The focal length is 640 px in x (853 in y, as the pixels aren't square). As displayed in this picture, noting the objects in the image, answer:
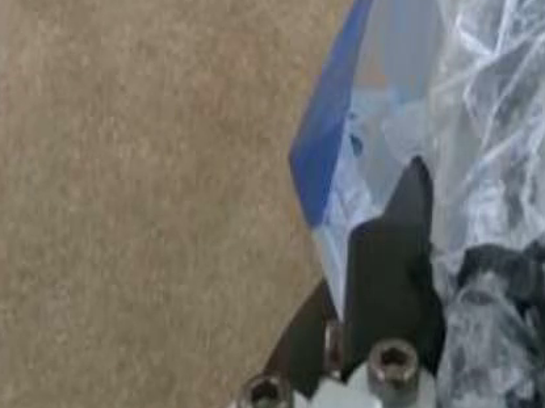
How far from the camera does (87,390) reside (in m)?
0.376

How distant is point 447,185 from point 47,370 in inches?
12.35

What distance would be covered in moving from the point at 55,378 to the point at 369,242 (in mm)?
297

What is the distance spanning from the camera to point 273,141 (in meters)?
0.463

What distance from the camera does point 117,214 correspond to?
425mm

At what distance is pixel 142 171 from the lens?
1.443 feet

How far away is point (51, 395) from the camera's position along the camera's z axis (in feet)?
1.224

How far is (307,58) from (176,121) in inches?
4.28

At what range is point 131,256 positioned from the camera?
0.414m

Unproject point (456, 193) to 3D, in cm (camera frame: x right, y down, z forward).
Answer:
(3.4, -0.1, 11.4)

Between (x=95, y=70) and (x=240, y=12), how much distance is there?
0.372 ft

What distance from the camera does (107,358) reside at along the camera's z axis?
38.5 cm

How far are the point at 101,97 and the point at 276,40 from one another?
5.18 inches

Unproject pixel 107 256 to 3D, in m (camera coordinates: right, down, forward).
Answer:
(-0.098, 0.024, 0.412)

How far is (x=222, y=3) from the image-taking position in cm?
51.1

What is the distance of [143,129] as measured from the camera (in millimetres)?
454

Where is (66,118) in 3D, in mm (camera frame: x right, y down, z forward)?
(-133, -42, 451)
